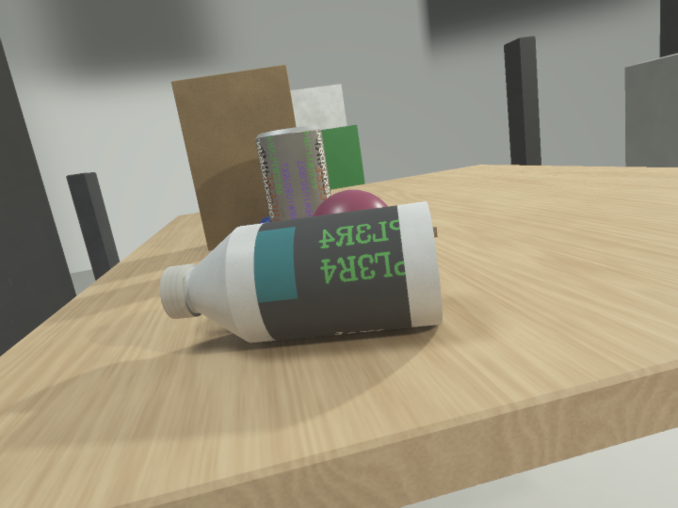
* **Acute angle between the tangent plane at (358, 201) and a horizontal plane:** 38 deg
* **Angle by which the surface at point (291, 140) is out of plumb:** 0 deg
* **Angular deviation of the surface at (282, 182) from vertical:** 0 deg
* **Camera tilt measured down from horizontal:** 13 deg
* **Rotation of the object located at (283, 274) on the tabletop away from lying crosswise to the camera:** 6 deg
